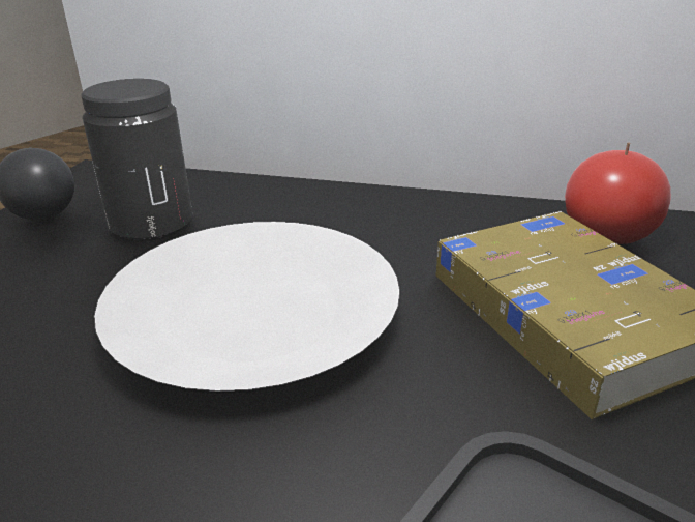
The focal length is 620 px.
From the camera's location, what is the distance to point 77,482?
32.1cm

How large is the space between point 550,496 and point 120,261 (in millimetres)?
379

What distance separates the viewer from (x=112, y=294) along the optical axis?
0.438 m

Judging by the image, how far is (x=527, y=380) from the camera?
38.3cm

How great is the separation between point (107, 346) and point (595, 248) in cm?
35.0

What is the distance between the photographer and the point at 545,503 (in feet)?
0.988

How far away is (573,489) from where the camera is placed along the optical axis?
30.8 cm

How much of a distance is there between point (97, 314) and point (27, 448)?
0.101 meters

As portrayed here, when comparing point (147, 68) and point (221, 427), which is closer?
point (221, 427)

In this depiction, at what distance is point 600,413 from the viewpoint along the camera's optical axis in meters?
0.356

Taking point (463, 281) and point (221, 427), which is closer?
point (221, 427)

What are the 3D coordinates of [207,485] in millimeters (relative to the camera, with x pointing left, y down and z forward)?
(72, 116, 318)

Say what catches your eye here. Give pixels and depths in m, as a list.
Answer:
- ball [34,183]: 0.546 m
- plate [246,306]: 0.451 m
- jar [138,157]: 0.504 m

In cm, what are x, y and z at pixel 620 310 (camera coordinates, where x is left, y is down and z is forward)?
(-17.4, 3.1, 39.1)

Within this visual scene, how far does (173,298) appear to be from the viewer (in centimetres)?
45.9

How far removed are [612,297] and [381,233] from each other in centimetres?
21.4

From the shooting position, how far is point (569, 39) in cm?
57.2
